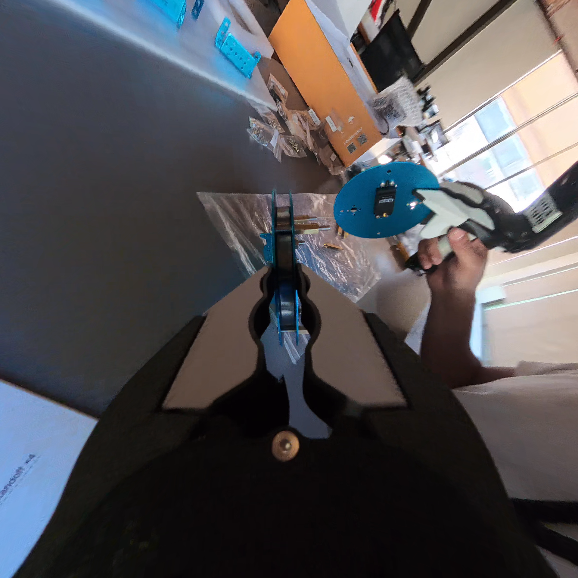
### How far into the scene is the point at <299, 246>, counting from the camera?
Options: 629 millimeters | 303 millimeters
303 millimeters

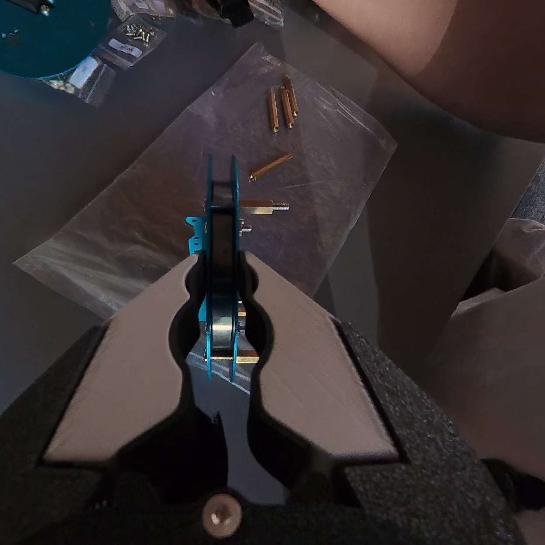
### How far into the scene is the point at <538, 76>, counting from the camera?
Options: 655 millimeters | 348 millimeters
348 millimeters

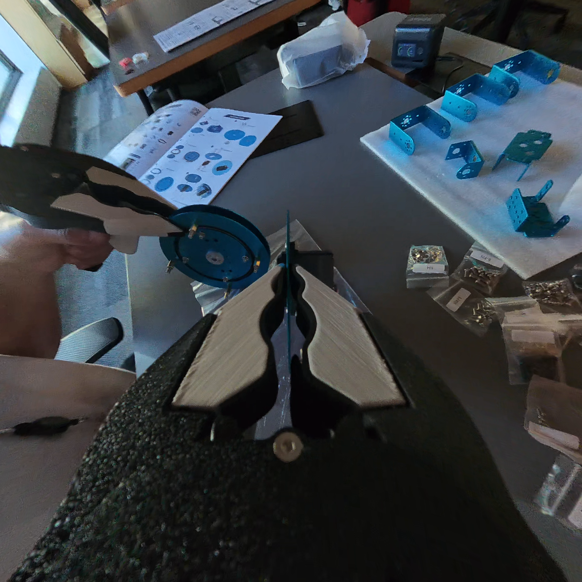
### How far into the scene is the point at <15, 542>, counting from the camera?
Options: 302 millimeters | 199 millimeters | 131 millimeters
199 millimeters

